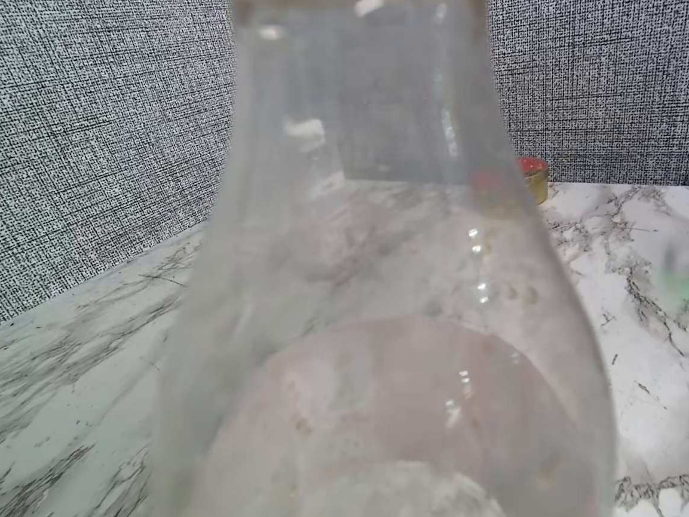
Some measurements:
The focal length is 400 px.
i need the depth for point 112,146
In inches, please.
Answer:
Roughly 24.9 inches
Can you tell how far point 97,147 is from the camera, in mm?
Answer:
Roughly 620 millimeters
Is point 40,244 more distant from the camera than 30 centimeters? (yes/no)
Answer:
Yes
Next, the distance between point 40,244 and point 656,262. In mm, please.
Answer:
Roughly 737 millimeters
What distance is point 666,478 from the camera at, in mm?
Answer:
Roughly 196 millimeters
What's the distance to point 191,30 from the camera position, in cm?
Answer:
Roughly 68.0 centimeters
